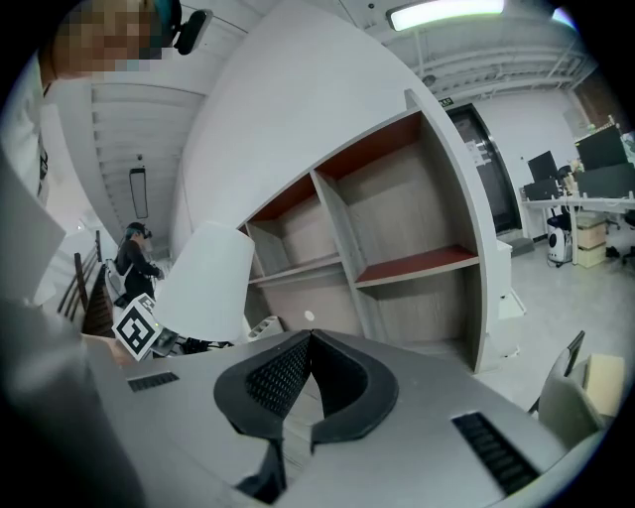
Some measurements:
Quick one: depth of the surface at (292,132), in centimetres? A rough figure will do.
46
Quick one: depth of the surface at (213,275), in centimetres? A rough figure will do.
19
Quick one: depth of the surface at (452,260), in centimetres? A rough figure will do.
22
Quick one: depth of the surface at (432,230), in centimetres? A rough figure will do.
32
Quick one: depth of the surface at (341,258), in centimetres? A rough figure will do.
33
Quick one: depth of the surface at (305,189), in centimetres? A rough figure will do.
41
